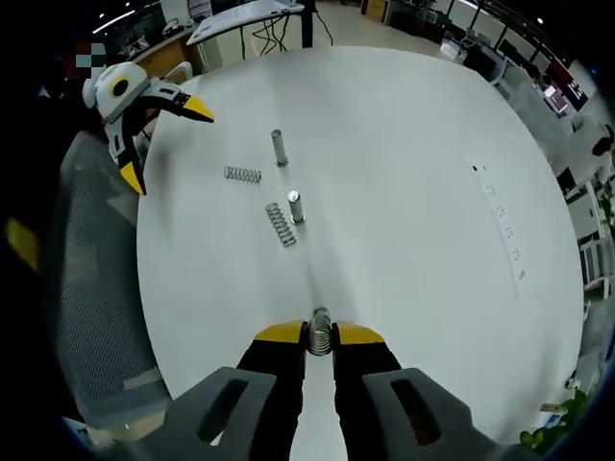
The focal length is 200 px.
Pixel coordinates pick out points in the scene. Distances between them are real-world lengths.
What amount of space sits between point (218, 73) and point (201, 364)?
602 millimetres

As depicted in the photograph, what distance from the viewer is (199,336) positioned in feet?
0.64

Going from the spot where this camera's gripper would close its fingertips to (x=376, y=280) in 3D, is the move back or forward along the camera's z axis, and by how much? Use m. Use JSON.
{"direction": "forward", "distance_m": 0.093}

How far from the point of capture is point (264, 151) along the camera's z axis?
266mm

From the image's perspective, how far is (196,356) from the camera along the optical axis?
0.19m

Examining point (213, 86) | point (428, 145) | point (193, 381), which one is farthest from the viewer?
point (213, 86)

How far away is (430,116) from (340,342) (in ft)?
1.37

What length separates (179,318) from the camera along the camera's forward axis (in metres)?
0.20

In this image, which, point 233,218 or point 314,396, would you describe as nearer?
point 314,396

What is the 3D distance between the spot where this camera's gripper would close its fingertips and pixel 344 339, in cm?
4.0

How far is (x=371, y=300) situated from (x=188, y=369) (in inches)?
9.71

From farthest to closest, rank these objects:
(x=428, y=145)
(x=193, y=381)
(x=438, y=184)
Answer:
(x=428, y=145) → (x=438, y=184) → (x=193, y=381)

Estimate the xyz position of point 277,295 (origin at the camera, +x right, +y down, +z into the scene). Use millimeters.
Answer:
(-42, 66, 212)

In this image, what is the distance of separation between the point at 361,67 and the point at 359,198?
36.8 cm

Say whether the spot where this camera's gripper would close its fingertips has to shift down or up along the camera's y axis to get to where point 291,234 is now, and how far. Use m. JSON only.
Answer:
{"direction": "up", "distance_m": 0.062}

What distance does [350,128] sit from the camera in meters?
0.28

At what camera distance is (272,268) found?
221 millimetres

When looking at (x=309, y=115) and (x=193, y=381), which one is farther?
(x=309, y=115)

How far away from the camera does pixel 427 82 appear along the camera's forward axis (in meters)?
0.35

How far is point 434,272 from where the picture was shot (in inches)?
8.72

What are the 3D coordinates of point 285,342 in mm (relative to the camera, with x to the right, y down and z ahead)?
(-14, 50, 85)

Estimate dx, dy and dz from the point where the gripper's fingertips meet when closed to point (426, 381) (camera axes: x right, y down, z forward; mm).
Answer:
(33, -12, -77)

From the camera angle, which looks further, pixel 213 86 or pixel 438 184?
pixel 213 86

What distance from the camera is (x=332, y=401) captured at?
0.18 metres

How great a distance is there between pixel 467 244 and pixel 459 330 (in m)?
0.12

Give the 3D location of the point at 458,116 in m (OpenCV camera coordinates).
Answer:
(0.324, -0.268, 0.317)

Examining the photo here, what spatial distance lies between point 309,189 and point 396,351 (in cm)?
22.3
